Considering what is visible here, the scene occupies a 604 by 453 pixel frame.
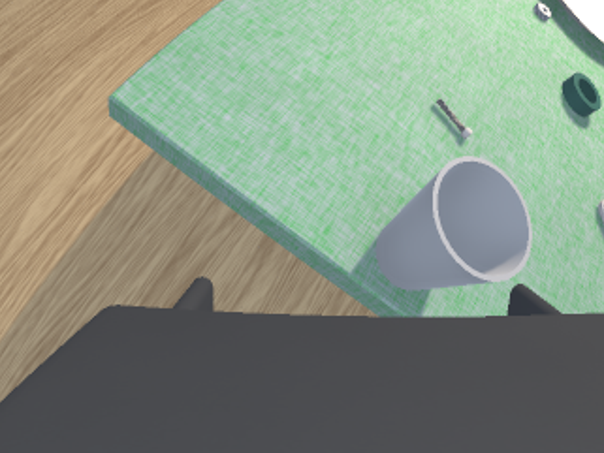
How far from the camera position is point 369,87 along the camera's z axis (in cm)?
34.2

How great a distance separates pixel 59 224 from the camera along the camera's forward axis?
1107mm

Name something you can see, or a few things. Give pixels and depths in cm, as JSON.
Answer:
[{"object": "bolt", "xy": [454, 119], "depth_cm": 35.4}, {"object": "cup", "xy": [469, 224], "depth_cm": 28.3}]

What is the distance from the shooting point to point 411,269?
0.262m

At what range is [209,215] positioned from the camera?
1.254m

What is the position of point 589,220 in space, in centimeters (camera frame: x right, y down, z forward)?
(27.8, -0.7, 39.0)

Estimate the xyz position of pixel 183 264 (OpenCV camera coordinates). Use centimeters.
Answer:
(-31.1, 9.8, 119.0)

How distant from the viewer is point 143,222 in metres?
1.187

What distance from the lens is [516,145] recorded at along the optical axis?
38.1cm

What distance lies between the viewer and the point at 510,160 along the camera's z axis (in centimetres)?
37.2

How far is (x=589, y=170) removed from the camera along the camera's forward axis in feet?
1.361
